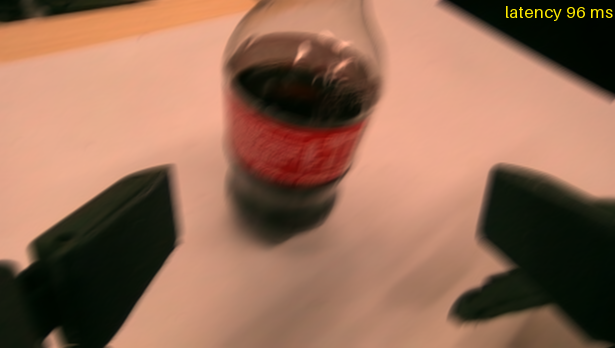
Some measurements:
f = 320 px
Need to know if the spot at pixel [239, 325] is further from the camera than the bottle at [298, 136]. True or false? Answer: True.
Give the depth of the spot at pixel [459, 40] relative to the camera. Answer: 15.0 in.
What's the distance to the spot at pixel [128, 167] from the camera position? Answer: 7.5 in.
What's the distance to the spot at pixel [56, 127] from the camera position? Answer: 7.9 in.
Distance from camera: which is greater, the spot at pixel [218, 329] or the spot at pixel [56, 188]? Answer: The spot at pixel [56, 188].
